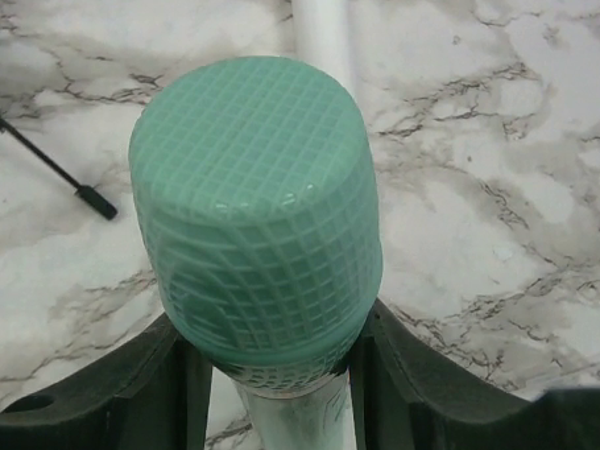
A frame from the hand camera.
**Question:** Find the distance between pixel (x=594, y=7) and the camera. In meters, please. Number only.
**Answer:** 0.388

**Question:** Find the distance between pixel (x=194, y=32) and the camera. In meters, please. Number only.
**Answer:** 0.311

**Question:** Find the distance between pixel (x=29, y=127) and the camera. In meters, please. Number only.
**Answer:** 0.277

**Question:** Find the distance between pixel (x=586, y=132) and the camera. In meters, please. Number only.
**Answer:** 0.361

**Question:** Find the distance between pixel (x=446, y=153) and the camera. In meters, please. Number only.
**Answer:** 0.332

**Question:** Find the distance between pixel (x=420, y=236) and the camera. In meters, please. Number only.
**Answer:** 0.315

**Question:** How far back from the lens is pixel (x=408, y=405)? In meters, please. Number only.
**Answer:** 0.072

